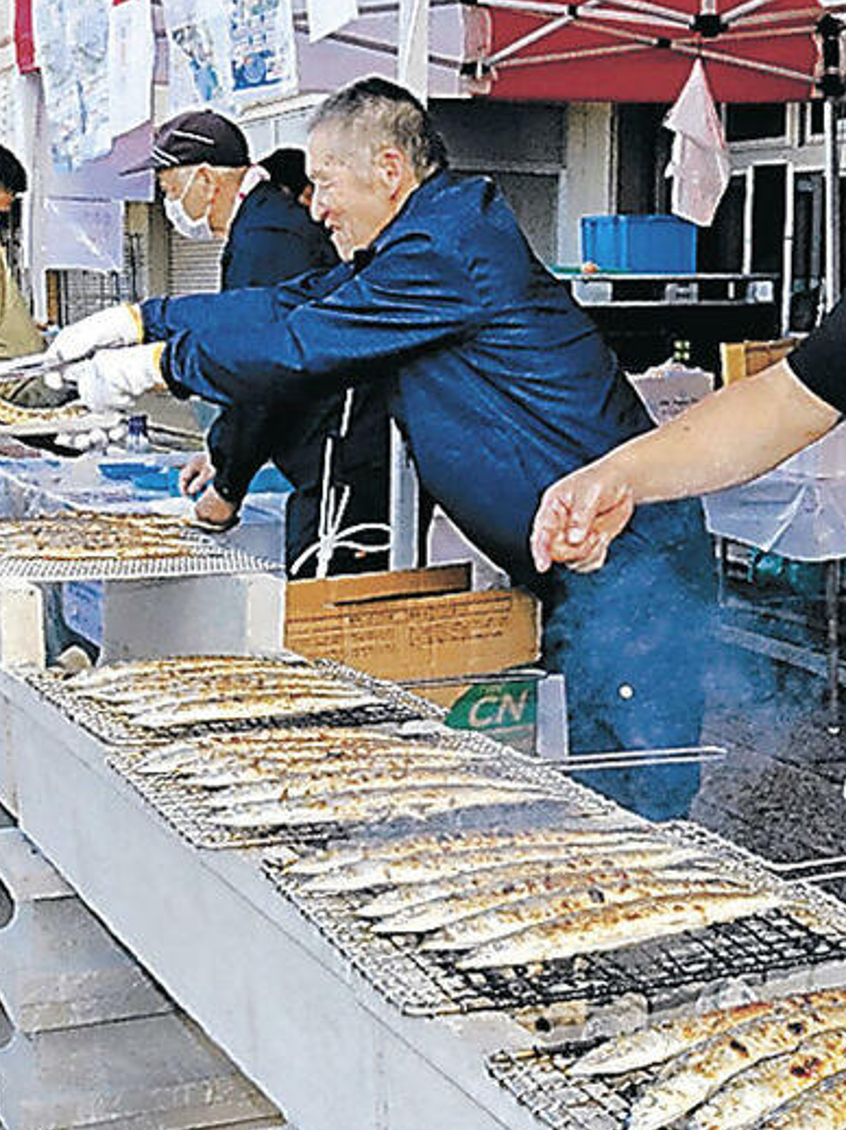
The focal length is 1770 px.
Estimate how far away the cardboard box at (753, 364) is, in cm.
710.2
